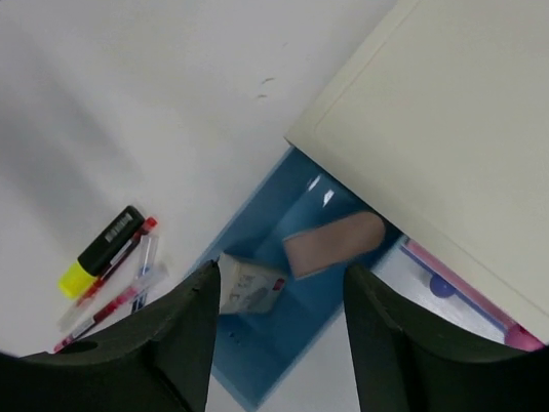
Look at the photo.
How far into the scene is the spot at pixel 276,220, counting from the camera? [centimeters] The camera is 26.9cm from the spot at pixel 276,220.
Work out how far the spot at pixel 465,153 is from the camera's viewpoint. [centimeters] It's roughly 17.8cm from the lens.
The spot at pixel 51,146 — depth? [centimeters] 44.5cm.
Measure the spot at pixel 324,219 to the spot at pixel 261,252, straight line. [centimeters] Around 4.9cm, point to point.
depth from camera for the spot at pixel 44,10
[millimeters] Depth: 481mm.
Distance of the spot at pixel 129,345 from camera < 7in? yes
